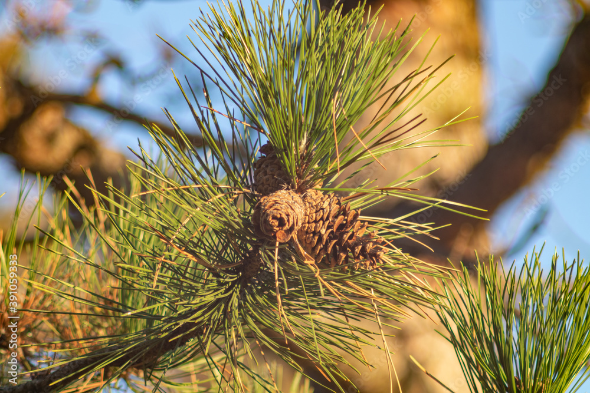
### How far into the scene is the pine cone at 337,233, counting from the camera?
Roughly 29.6 centimetres

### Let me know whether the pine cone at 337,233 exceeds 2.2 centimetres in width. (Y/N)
Y

